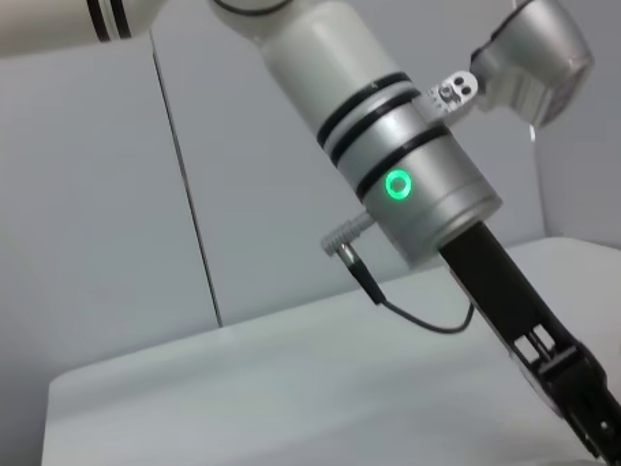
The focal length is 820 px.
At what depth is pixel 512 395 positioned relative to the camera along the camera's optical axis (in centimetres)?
60.2

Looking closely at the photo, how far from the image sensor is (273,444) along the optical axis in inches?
23.35

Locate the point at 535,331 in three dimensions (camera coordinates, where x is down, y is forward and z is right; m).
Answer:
(0.049, 0.418, 0.112)

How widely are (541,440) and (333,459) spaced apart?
5.28 inches

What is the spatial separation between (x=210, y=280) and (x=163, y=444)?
294 mm

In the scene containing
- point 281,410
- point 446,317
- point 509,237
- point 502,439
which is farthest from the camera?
point 509,237

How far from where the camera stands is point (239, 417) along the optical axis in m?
0.652

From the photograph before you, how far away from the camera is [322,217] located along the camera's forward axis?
93.3cm

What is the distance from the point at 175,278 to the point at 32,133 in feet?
0.686

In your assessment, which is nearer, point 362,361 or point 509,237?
point 362,361

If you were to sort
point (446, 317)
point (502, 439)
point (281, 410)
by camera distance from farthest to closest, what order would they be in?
point (446, 317), point (281, 410), point (502, 439)

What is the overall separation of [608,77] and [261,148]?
0.360m

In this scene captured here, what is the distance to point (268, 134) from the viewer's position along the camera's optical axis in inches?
35.32

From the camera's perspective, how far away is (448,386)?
25.18 inches

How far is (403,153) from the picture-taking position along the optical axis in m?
0.411

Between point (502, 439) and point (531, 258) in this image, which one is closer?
point (502, 439)

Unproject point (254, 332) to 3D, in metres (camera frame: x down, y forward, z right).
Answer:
(0.105, 0.862, -0.059)

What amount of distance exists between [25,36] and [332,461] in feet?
1.082

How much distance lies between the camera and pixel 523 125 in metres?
0.988

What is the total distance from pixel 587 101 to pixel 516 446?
48.3cm

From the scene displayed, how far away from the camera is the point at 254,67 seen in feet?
2.885

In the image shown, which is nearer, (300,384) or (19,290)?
(300,384)

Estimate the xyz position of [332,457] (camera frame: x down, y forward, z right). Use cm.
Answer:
(15.2, 56.0, 1.5)
